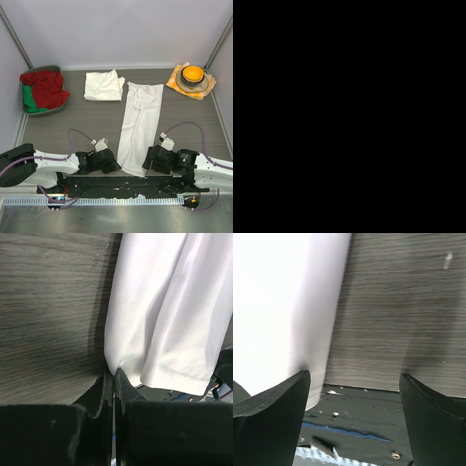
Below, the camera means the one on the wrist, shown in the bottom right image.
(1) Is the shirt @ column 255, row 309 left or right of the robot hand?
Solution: Left.
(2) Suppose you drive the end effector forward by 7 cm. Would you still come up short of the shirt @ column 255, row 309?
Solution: No.
